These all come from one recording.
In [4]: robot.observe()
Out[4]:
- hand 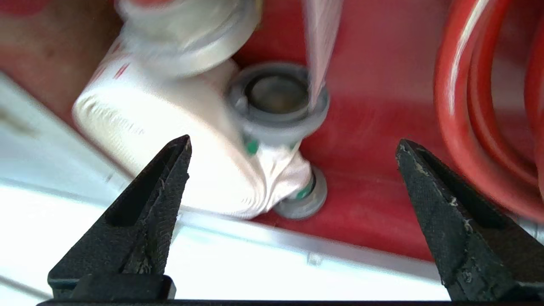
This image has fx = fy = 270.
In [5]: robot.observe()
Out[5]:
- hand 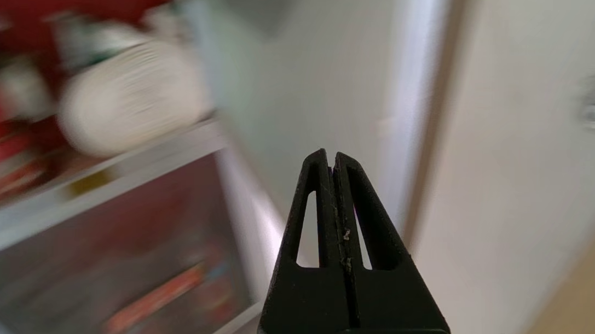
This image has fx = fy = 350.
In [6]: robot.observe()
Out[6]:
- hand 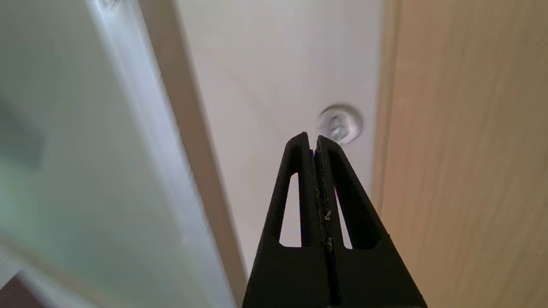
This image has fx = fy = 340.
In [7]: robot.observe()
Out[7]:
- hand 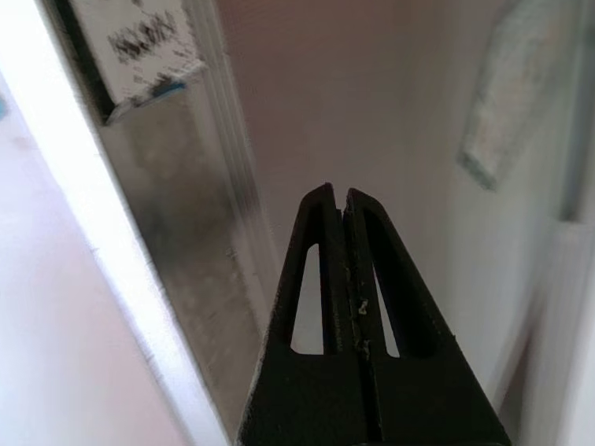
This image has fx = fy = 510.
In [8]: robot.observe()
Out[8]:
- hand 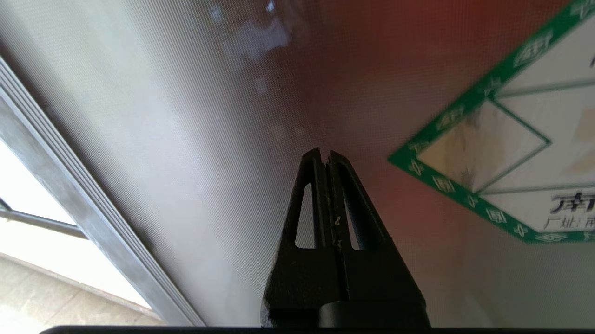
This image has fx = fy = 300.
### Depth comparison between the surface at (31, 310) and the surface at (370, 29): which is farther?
the surface at (31, 310)

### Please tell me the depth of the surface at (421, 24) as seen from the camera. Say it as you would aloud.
thirteen inches

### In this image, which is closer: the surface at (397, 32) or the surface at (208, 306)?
the surface at (397, 32)

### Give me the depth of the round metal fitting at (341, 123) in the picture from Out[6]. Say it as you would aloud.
sixteen inches

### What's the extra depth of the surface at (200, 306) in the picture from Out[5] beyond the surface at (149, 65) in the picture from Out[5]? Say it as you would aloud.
fourteen inches

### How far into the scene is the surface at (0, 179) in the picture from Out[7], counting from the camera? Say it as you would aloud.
thirty-three inches

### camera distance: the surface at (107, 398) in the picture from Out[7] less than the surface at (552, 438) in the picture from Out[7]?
no

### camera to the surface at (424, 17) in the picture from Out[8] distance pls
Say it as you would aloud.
twelve inches

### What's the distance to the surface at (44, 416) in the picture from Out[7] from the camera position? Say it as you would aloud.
forty-six inches

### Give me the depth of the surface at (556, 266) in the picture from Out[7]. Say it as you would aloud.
twenty-nine inches

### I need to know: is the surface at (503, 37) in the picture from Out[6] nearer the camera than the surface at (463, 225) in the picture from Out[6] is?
yes

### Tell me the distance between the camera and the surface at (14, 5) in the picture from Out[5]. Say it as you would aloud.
twenty-four inches

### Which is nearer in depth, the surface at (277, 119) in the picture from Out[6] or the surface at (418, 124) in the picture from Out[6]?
the surface at (418, 124) in the picture from Out[6]

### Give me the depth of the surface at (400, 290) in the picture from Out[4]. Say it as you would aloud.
fifteen inches

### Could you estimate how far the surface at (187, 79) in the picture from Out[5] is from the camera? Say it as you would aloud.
twenty-nine inches

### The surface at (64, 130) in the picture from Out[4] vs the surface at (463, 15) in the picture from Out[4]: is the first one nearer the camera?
no

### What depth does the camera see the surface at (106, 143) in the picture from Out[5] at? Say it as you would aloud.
twenty-seven inches

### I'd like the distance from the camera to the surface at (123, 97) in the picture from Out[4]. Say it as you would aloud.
ten inches

